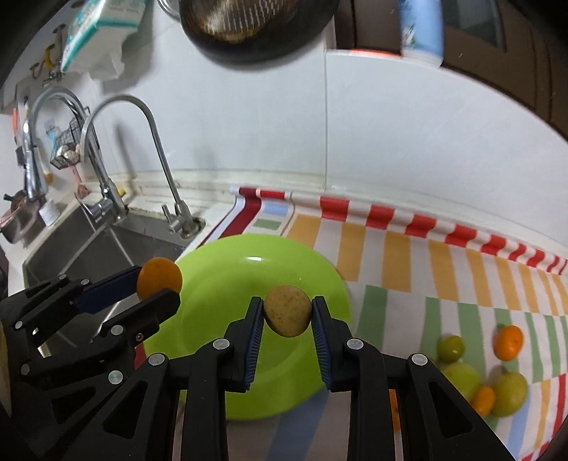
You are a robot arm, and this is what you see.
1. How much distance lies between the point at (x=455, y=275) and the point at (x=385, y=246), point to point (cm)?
11.3 cm
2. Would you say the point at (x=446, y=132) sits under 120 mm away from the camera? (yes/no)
No
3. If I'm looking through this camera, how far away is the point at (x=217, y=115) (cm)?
29.6 cm
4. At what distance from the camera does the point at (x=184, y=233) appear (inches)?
13.9 in
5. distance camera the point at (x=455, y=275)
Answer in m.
0.234 m
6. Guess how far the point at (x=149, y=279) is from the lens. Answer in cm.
12.4 cm
